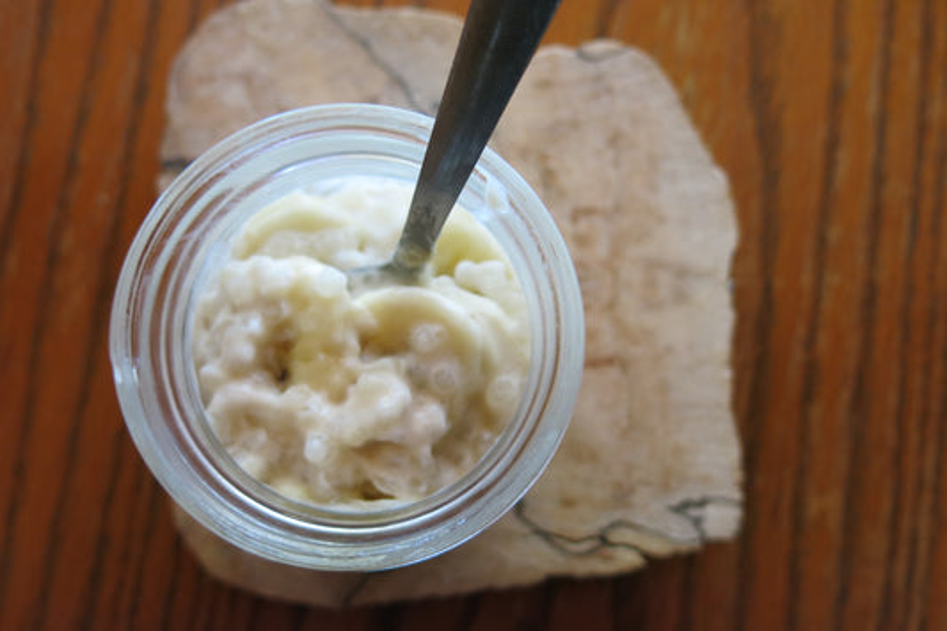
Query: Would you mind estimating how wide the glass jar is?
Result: 75 millimetres.
